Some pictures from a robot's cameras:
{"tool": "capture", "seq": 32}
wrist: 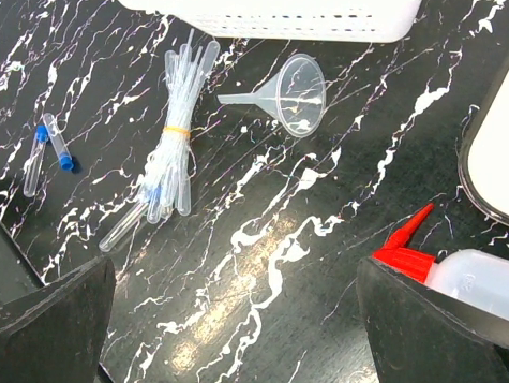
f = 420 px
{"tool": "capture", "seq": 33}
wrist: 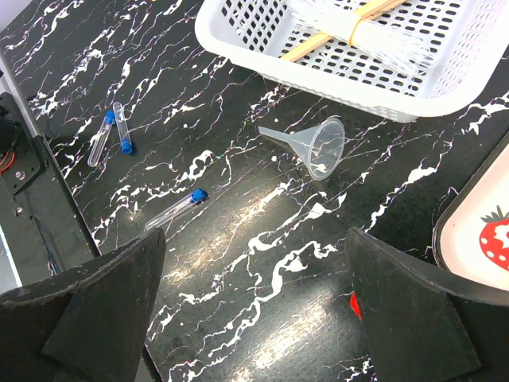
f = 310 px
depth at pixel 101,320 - 0.089 m
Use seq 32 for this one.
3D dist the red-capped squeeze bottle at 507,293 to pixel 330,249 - 0.125 m
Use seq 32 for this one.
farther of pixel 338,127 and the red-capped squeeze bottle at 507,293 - pixel 338,127
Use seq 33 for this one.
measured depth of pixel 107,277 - 0.092 m
